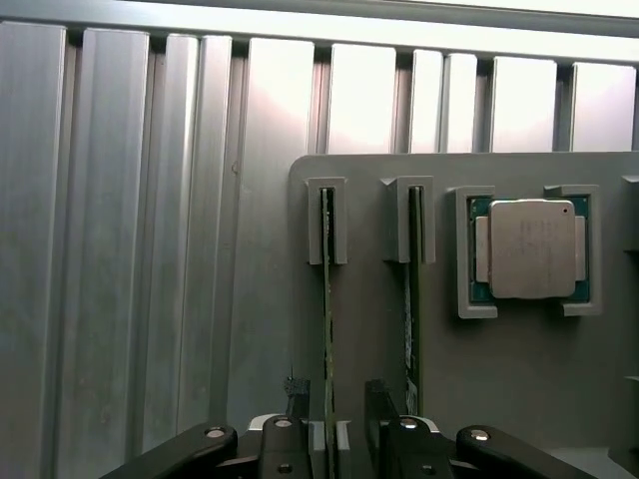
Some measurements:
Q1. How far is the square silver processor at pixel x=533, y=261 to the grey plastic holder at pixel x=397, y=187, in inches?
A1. roughly 2.7 in

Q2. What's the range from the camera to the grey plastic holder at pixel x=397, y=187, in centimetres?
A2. I'd say 16.2 cm.

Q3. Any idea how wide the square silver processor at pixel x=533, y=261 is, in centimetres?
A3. 3.8 cm or so.

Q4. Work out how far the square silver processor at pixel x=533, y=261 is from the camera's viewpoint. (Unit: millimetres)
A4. I'd say 168 mm.

